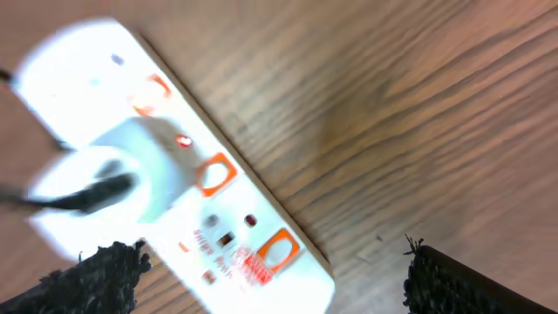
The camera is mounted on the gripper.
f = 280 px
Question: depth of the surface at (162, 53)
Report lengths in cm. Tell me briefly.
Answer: 16.8 cm from the camera.

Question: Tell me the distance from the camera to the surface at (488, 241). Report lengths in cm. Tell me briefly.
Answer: Maybe 17.0 cm.

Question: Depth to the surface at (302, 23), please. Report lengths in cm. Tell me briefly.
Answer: Somewhere near 16.1 cm.

